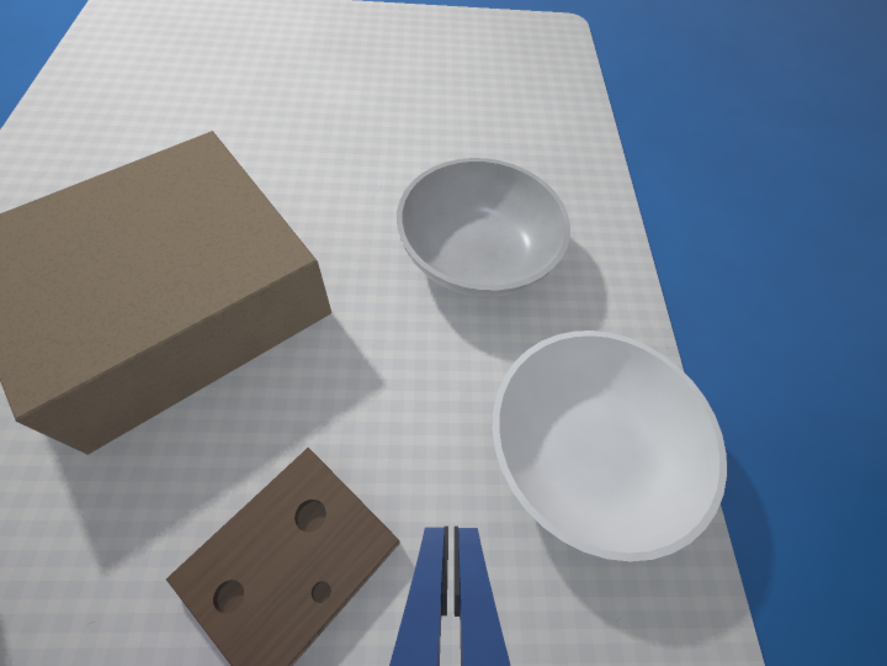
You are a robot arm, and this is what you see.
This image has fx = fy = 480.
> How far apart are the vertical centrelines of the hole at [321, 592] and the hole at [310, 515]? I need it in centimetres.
2.9 centimeters
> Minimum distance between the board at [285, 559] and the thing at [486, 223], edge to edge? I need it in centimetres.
10.1 centimeters
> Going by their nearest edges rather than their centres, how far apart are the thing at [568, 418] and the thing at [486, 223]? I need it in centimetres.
3.0 centimeters
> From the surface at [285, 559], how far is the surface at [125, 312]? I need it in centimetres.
12.1 centimeters
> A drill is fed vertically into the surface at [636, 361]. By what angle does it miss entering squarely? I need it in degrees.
58°
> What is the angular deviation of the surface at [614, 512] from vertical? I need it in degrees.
63°
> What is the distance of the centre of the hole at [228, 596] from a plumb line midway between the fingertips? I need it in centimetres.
8.5 centimeters
